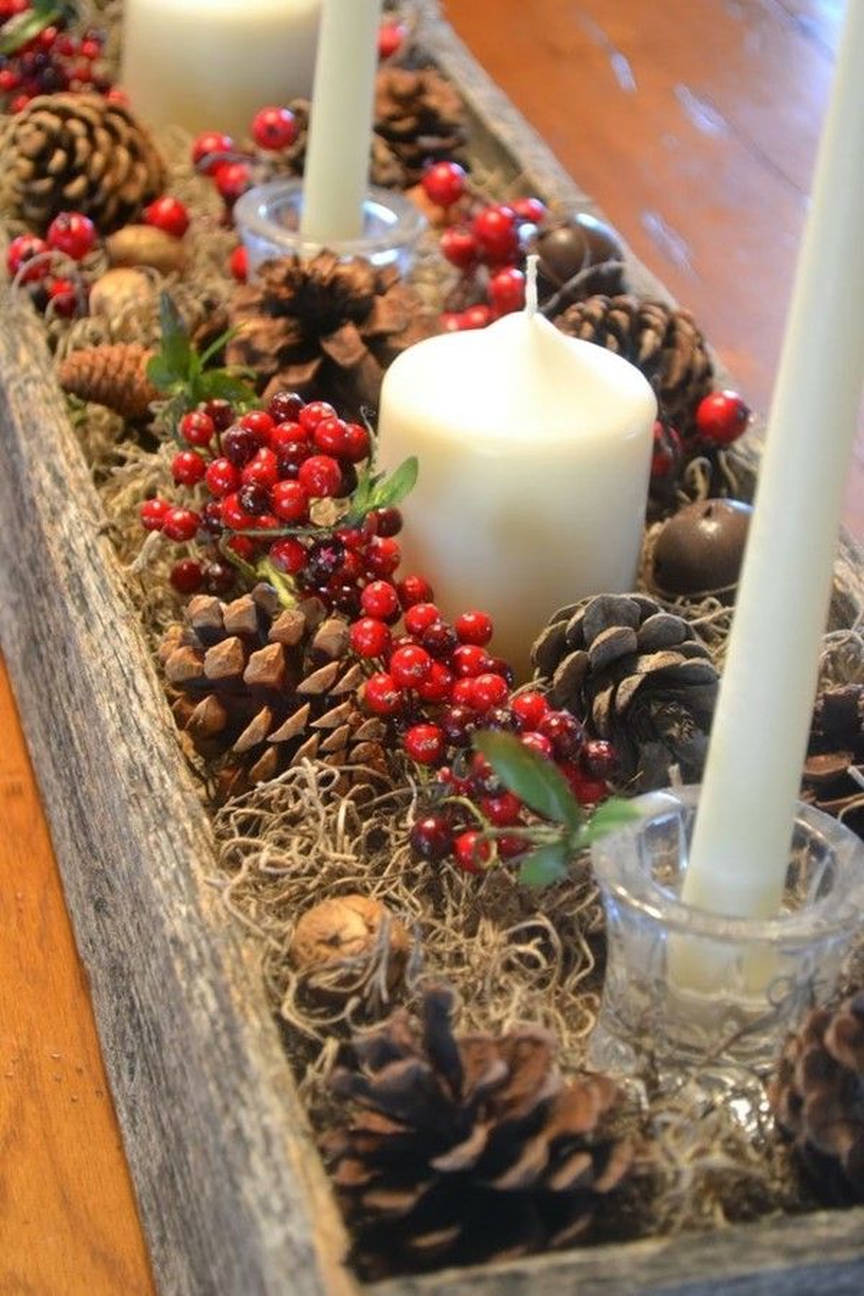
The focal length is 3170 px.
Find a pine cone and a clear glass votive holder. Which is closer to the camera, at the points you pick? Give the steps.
Pine cone: pixel (468, 1145), depth ≈ 65.4 cm
Clear glass votive holder: pixel (287, 239), depth ≈ 96.8 cm
Compare the depths: 65.4 < 96.8
Closer: pine cone
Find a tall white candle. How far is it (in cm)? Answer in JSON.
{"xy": [520, 470], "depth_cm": 81.2}
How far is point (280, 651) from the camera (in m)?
0.780
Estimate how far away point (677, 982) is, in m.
0.701
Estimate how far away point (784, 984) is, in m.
0.693
